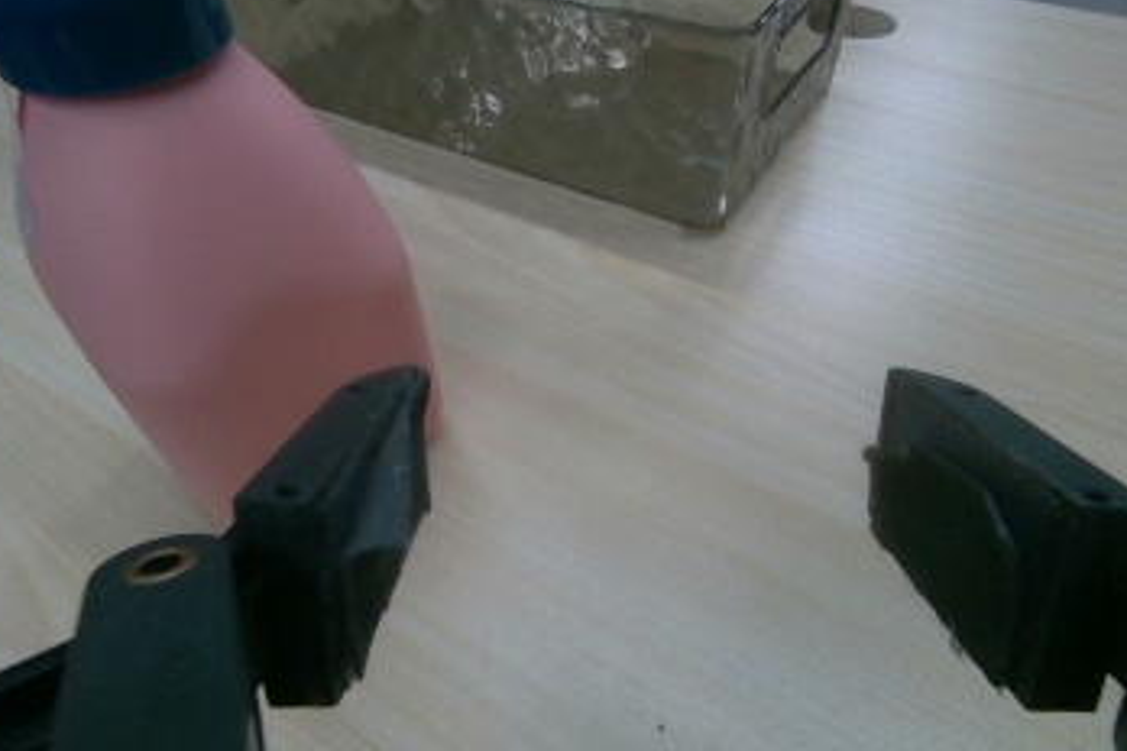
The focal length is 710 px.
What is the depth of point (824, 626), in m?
0.168
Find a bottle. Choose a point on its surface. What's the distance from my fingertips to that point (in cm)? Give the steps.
Where the fingertips would meet: at (640, 403), depth ~ 11.2 cm
Bottle: at (212, 241), depth ~ 12.7 cm
Forward = object depth - fingertip depth = 12.7 - 11.2 = 1.5 cm
Right of the fingertips ~ -7.7 cm
Down from the fingertips ~ -2.9 cm
Distance = sqrt(forward**2 + right**2 + down**2) = sqrt(1.5**2 + (-7.7)**2 + (-2.9)**2) = 8.4 cm
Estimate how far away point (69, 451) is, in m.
0.205
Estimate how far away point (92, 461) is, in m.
0.203
